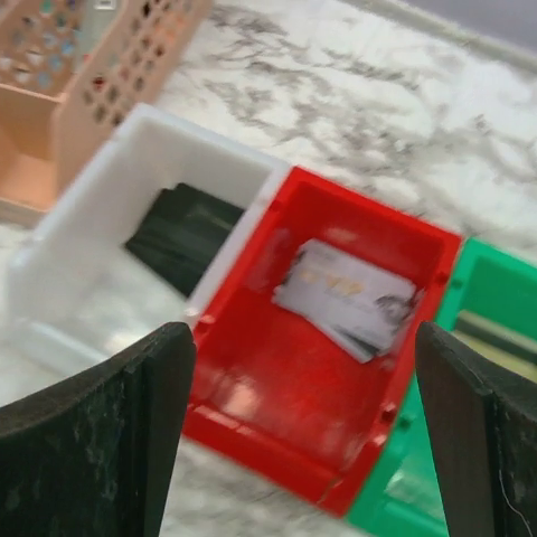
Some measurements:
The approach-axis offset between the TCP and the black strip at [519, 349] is 10 cm.
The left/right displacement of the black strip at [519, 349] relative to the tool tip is 15 cm to the right.
